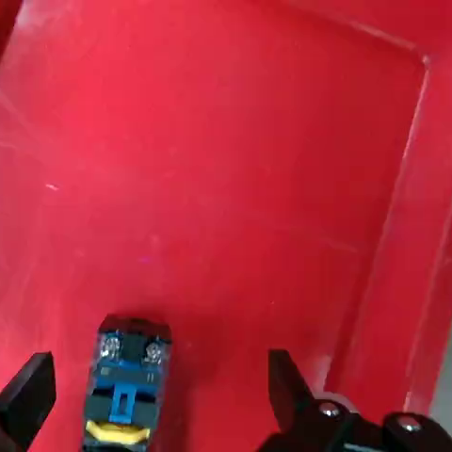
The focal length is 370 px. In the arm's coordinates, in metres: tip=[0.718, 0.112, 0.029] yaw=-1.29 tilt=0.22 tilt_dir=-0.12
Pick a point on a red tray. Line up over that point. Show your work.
Red tray: pixel (247, 173)
Going straight down, the gripper lands at: (164, 355)
Gap right in the picture ≈ 0.042 m
Gap up in the picture ≈ 0.083 m
Picture right, in the arm's axes = (cos(yaw), sin(yaw)) = (cos(-1.29), sin(-1.29)) = (0.277, -0.961)
Picture up, in the arm's axes = (-sin(yaw), cos(yaw)) = (0.961, 0.277)
Move = gap right × picture right + gap up × picture up = 0.042 × (0.277, -0.961) + 0.083 × (0.961, 0.277) = (0.091, -0.017) m
Goal = tip + move = (0.718, 0.112) + (0.091, -0.017) = (0.809, 0.095) m
Length of the move = √(0.091² + (-0.017)²) = 0.093 m
Lined up before the move (within 0.02 m)? 0.093 ≥ 0.02, so no
